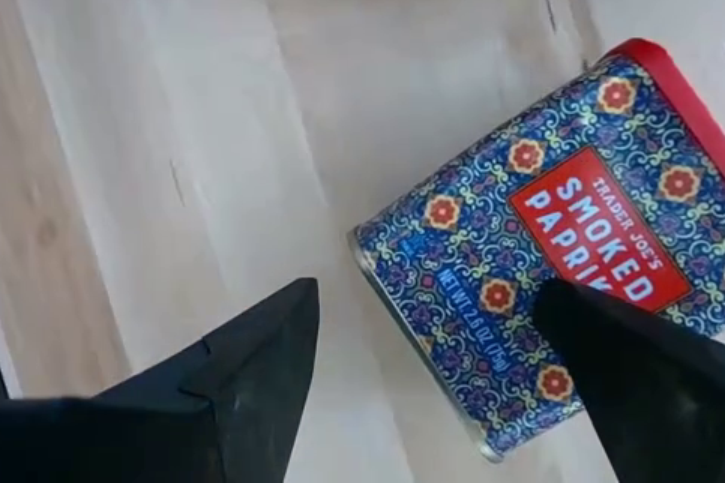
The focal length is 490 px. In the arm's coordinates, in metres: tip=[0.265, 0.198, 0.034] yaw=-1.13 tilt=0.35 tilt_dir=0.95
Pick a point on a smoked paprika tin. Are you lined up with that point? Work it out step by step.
Smoked paprika tin: pixel (604, 195)
Spot straight below the gripper: (442, 295)
Error right in the picture ≈ 0.035 m
Error up in the picture ≈ 0.023 m
Picture right, in the arm's axes = (cos(yaw), sin(yaw)) = (cos(-1.13), sin(-1.13)) = (0.427, -0.904)
Picture up, in the arm's axes = (-sin(yaw), cos(yaw)) = (0.904, 0.427)
Move = error right · picture right + error up · picture up = 0.035 · (0.427, -0.904) + 0.023 · (0.904, 0.427) = (0.036, -0.022) m
Goal = tip + move = (0.265, 0.198) + (0.036, -0.022) = (0.301, 0.176) m
Distance to move = √(0.036² + (-0.022)²) = 0.042 m
Lined up (within 0.02 m)? 0.042 ≥ 0.02, so no
